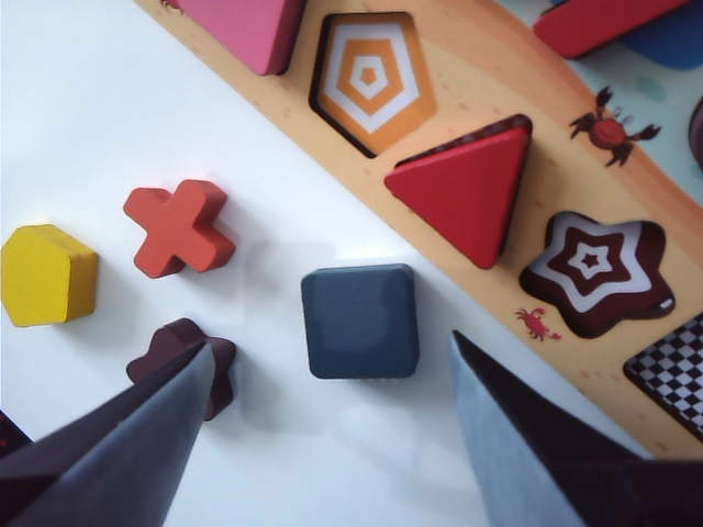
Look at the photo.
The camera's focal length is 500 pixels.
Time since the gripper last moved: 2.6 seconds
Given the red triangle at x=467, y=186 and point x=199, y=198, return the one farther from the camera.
point x=199, y=198
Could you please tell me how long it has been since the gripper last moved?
2.6 seconds
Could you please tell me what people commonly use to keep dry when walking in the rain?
An umbrella or raincoat
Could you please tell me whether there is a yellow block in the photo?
Yes, there is a yellow block on the left.
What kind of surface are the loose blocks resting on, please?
A plain white surface
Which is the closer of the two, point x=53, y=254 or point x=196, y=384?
point x=196, y=384
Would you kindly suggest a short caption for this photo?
Gripper above colorful shape-puzzle blocks
